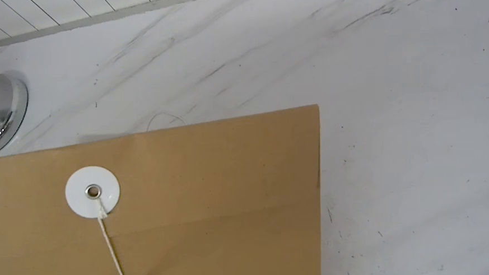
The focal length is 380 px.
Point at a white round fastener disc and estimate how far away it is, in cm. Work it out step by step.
Pixel: (92, 184)
Edge pixels: (67, 202), (117, 180)
Size in pixels = √((117 − 67)² + (202 − 180)²) = 55 px
True size ≈ 2.6 cm
Depth = focal length × true size / size in pixels = 380 × 2.6 / 55 = 18.0 cm
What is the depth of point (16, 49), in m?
0.741
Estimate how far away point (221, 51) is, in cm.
55.6
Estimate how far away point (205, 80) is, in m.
0.543
